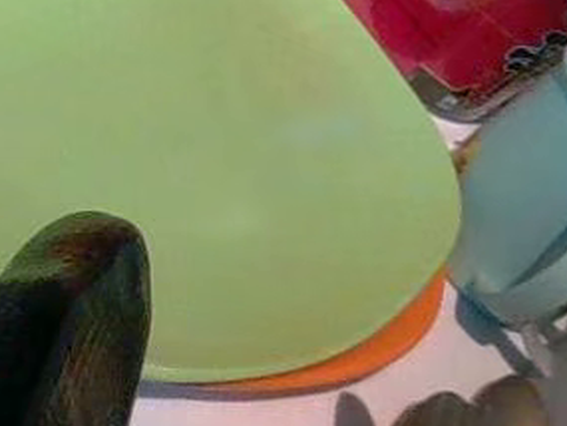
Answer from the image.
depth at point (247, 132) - 24.8 cm.
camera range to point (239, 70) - 26.3 cm.
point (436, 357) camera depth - 26.8 cm.
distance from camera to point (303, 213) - 24.4 cm.
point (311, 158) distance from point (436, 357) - 7.8 cm.
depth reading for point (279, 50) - 28.0 cm.
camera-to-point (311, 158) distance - 26.2 cm.
